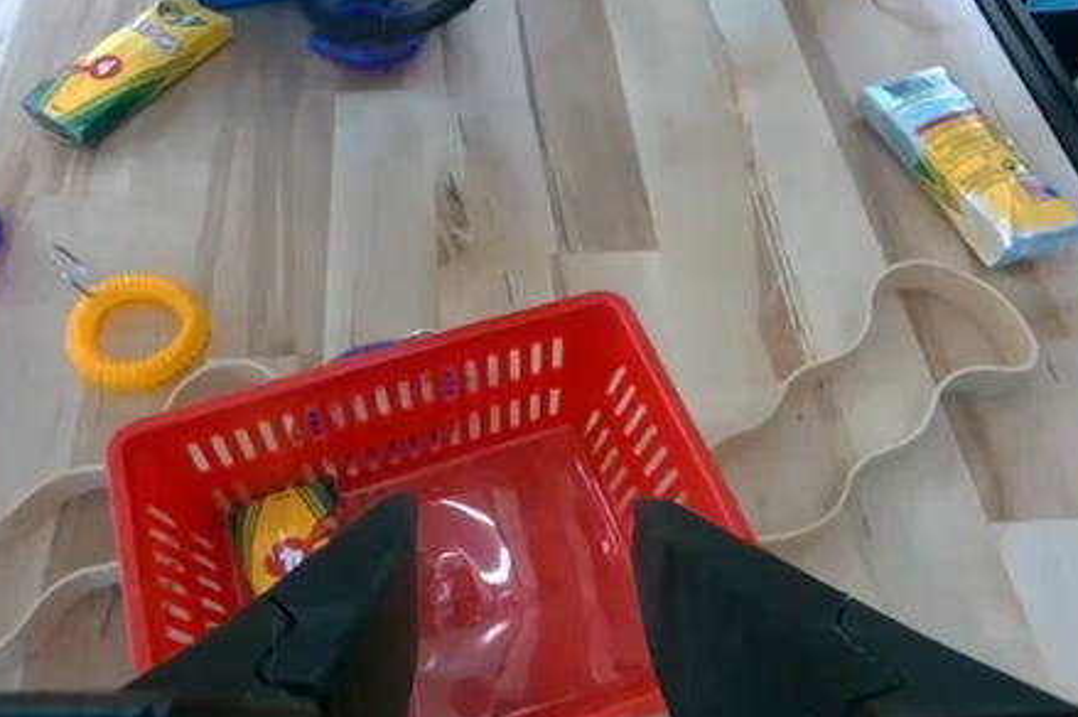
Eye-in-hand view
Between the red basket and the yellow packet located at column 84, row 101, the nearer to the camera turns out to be the red basket.
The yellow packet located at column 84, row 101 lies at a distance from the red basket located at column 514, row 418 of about 0.242 meters.
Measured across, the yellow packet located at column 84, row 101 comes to 0.036 meters.
